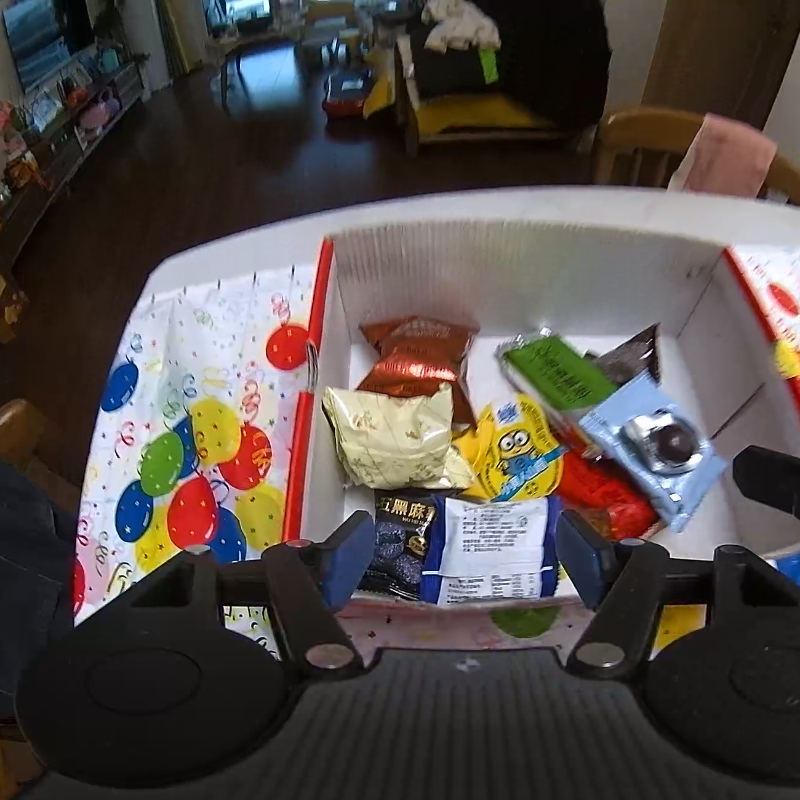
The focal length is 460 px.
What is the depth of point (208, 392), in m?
0.316
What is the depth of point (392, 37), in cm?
147.7
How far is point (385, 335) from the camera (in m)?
0.306
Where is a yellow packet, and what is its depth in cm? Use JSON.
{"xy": [513, 451], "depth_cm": 29.0}
